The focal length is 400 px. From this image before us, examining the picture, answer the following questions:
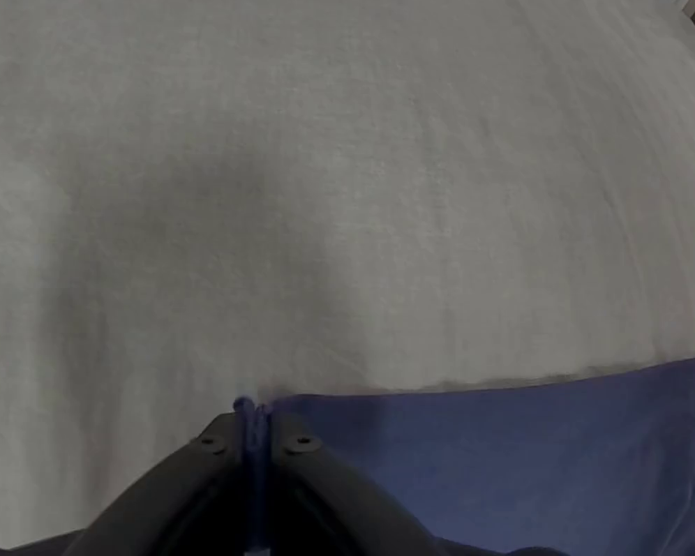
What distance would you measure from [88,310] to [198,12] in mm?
158

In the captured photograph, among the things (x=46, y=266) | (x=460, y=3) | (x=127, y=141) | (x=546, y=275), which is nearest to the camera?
(x=46, y=266)

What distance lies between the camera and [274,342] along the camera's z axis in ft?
0.40

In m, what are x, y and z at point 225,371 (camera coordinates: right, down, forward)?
(-0.036, 0.029, 0.113)

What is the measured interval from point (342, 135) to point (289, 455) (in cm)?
12.2

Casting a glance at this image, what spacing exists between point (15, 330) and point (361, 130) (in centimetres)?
15.2

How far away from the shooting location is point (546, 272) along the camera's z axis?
165mm

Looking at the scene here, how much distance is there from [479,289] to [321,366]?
0.227 feet

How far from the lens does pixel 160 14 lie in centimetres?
15.4

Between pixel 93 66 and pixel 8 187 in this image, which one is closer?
pixel 8 187

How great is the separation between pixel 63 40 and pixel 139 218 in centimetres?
11.7

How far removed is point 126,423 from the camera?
3.89 inches

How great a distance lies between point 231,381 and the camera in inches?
4.44

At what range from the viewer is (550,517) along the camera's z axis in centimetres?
13.3

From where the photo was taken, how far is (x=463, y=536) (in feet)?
0.40

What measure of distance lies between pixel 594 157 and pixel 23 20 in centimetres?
33.9

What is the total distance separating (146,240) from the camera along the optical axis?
118 mm

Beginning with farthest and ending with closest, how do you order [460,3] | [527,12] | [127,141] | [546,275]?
[527,12], [460,3], [546,275], [127,141]

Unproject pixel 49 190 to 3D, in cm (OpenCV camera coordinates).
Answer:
(-10.5, -3.1, 11.1)

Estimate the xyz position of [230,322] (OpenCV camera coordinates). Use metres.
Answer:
(-0.036, 0.014, 0.118)

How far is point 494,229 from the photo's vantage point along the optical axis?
0.16 m

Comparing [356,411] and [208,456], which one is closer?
[208,456]
